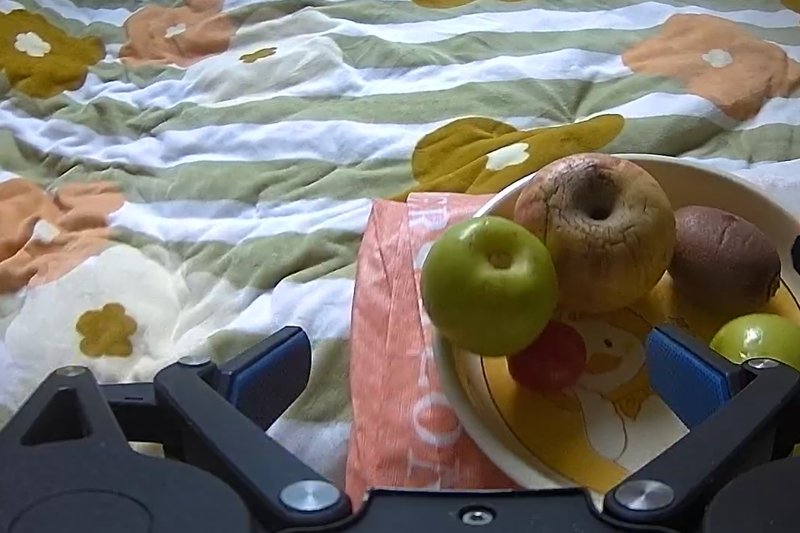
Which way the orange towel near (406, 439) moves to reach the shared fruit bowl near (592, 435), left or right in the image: right.
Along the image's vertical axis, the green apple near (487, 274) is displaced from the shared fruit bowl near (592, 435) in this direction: up.
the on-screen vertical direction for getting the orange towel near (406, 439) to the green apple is up
